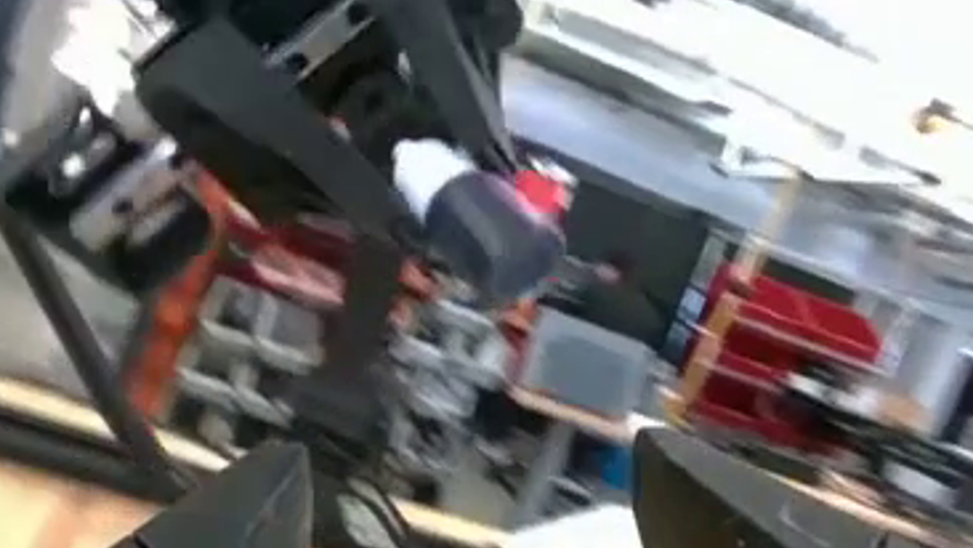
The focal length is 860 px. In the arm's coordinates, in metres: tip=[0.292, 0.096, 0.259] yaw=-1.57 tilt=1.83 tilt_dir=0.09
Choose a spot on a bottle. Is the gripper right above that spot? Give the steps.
Bottle: at (474, 208)
Going straight down, the gripper lands: below the picture
Gap right in the picture ≈ -0.006 m
Gap up in the picture ≈ 0.054 m
Picture right, in the arm's axes = (cos(yaw), sin(yaw)) = (cos(-1.57), sin(-1.57)) = (0.001, -1.000)
Picture up, in the arm's axes = (-sin(yaw), cos(yaw)) = (1.000, 0.001)
Move = gap right × picture right + gap up × picture up = -0.006 × (0.001, -1.000) + 0.054 × (1.000, 0.001) = (0.054, 0.006) m
Target = tip + move = (0.292, 0.096) + (0.054, 0.006) = (0.346, 0.102) m
Distance to move = √(0.054² + 0.006²) = 0.054 m
Lined up (within 0.02 m)? 0.054 ≥ 0.02, so no
